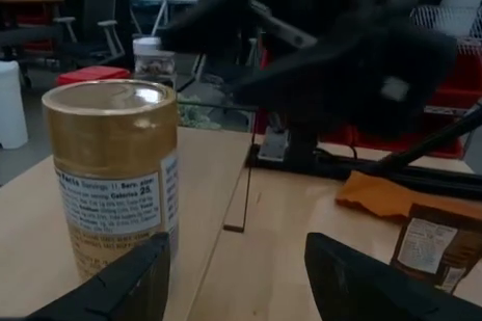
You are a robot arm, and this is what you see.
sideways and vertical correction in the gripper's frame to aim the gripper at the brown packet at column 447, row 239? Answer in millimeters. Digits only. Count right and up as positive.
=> +231, -108
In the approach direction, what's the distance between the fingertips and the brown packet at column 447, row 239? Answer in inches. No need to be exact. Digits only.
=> 8
